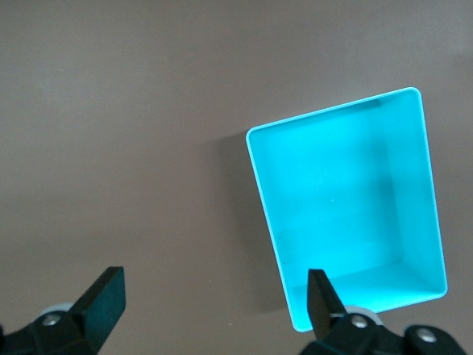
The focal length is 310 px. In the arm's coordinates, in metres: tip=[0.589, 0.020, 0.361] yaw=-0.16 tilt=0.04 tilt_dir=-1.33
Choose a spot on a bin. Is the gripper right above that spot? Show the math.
Bin: at (346, 202)
Where the gripper would land: (227, 165)
Offset right in the image ≈ 0.205 m
Offset up in the image ≈ -0.067 m
Image right, in the arm's axes = (cos(yaw), sin(yaw)) = (cos(-0.16), sin(-0.16)) = (0.987, -0.159)
Image up, in the arm's axes = (-sin(yaw), cos(yaw)) = (0.159, 0.987)
Move = offset right × image right + offset up × image up = 0.205 × (0.987, -0.159) + (-0.067) × (0.159, 0.987) = (0.192, -0.099) m
Goal = tip + move = (0.589, 0.020) + (0.192, -0.099) = (0.781, -0.079) m
Length of the move = √(0.192² + (-0.099)²) = 0.216 m
Lined up (within 0.02 m)? 0.216 ≥ 0.02, so no
